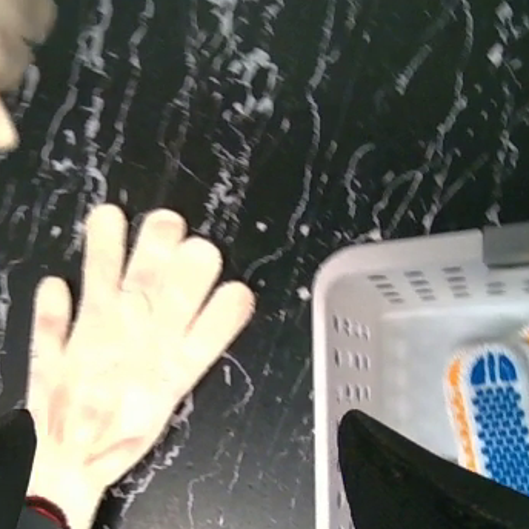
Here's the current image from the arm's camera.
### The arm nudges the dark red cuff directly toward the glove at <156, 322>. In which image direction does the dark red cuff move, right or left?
right

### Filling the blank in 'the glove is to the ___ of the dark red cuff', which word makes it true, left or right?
right

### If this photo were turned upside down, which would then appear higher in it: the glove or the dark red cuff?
the dark red cuff

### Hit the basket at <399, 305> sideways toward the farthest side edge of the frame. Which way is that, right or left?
left

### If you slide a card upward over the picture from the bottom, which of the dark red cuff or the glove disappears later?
the glove

